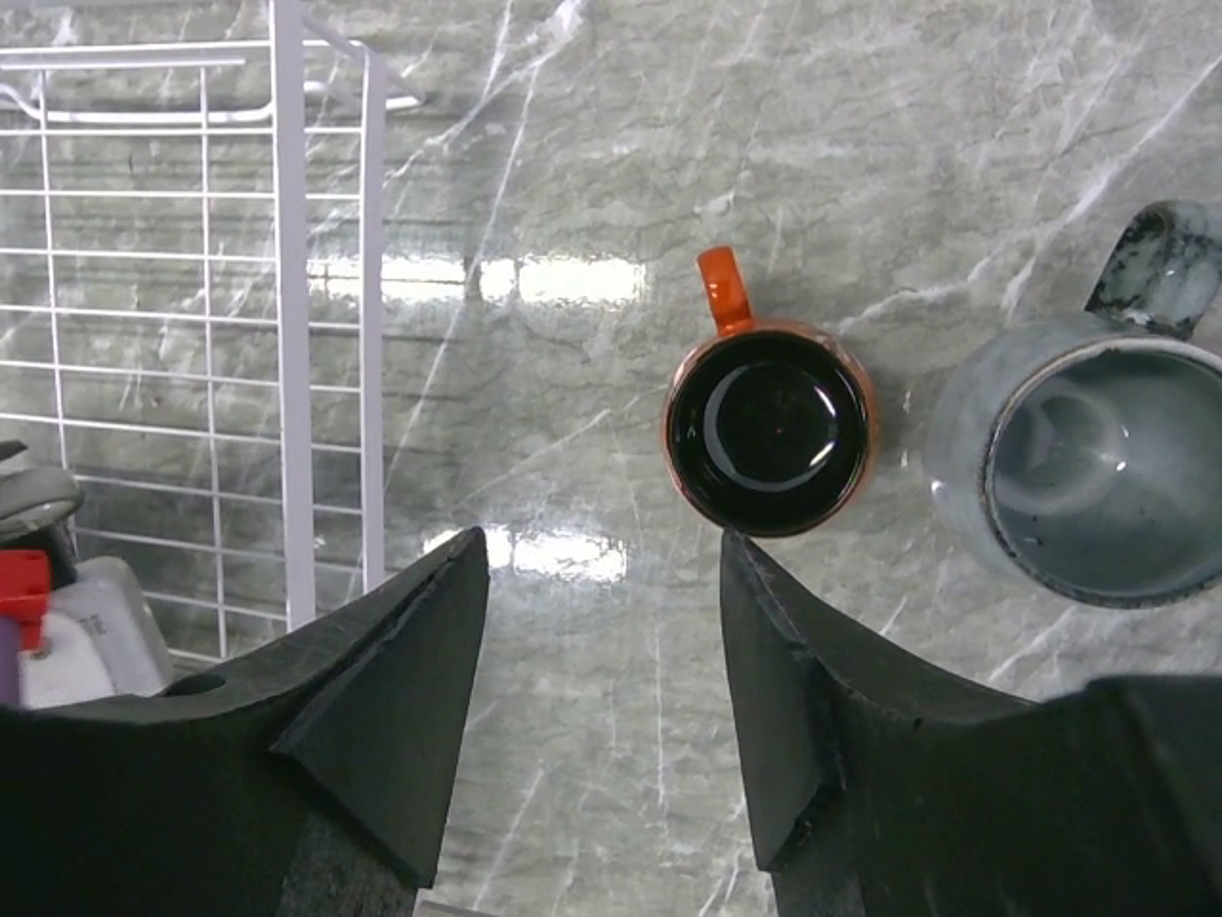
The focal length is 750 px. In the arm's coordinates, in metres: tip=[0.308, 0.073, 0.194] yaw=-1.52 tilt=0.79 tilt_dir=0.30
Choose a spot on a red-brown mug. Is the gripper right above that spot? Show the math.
Red-brown mug: at (770, 421)
Going straight down, the gripper lands at: (711, 457)
Offset right in the image ≈ 0.022 m
Offset up in the image ≈ 0.014 m
Image right, in the arm's axes = (cos(yaw), sin(yaw)) = (cos(-1.52), sin(-1.52)) = (0.051, -0.999)
Image up, in the arm's axes = (-sin(yaw), cos(yaw)) = (0.999, 0.051)
Move = offset right * image right + offset up * image up = 0.022 * (0.051, -0.999) + 0.014 * (0.999, 0.051) = (0.015, -0.021) m
Goal = tip + move = (0.308, 0.073) + (0.015, -0.021) = (0.323, 0.052) m
Distance to move = sqrt(0.015^2 + (-0.021)^2) = 0.026 m
Lined up (within 0.02 m)? 0.026 >= 0.02, so no
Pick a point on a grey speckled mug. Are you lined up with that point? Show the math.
Grey speckled mug: at (1075, 438)
Going straight down, the gripper lands at: (711, 457)
Offset right in the image ≈ 0.140 m
Offset up in the image ≈ 0.008 m
Image right, in the arm's axes = (cos(yaw), sin(yaw)) = (cos(-1.52), sin(-1.52)) = (0.051, -0.999)
Image up, in the arm's axes = (-sin(yaw), cos(yaw)) = (0.999, 0.051)
Move = offset right * image right + offset up * image up = 0.140 * (0.051, -0.999) + 0.008 * (0.999, 0.051) = (0.015, -0.139) m
Goal = tip + move = (0.308, 0.073) + (0.015, -0.139) = (0.323, -0.066) m
Distance to move = sqrt(0.015^2 + (-0.139)^2) = 0.140 m
Lined up (within 0.02 m)? 0.140 >= 0.02, so no
